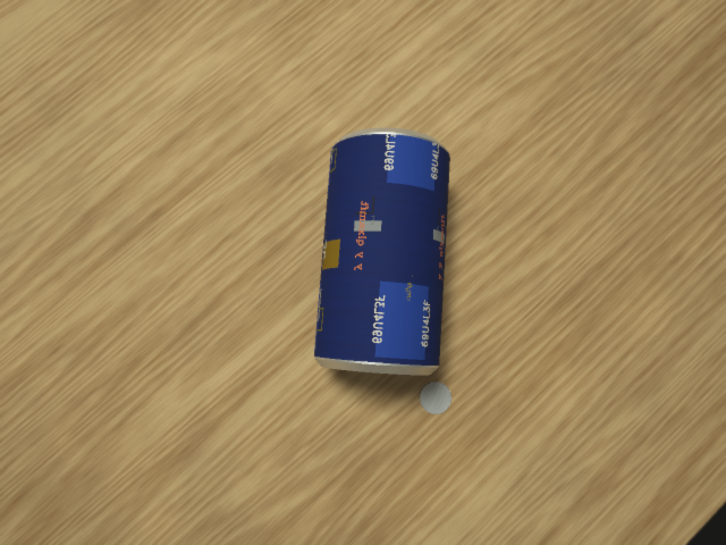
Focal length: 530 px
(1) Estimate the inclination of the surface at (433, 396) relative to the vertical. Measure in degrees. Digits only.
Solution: 90
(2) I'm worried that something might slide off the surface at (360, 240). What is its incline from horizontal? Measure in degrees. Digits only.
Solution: 25
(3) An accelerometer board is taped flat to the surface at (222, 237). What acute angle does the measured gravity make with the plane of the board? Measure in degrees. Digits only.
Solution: 90
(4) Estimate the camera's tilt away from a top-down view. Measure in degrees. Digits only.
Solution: 8
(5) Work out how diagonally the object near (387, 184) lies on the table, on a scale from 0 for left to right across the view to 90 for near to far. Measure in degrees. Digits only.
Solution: 86
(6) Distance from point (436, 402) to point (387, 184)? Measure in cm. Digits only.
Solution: 13
